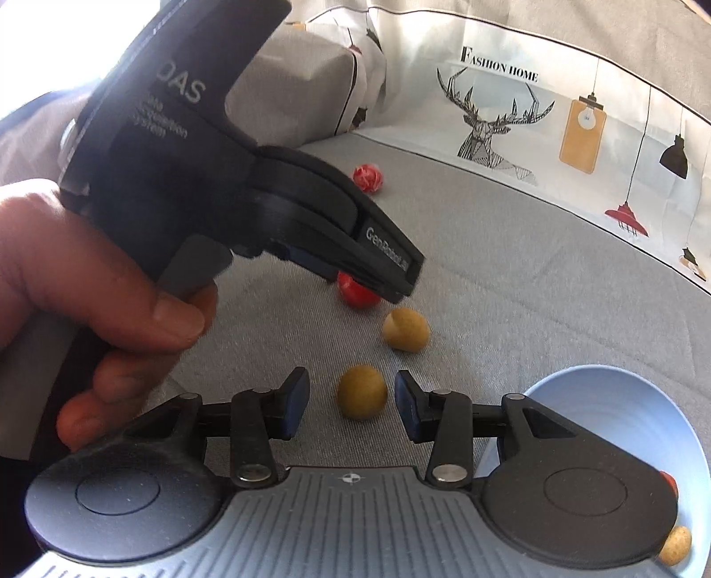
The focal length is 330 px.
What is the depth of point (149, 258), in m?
0.077
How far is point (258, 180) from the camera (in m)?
0.082
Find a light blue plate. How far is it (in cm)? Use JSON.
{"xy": [616, 404], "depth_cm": 15.7}
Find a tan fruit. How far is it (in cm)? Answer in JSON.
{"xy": [405, 330], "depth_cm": 19.5}
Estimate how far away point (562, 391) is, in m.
0.159
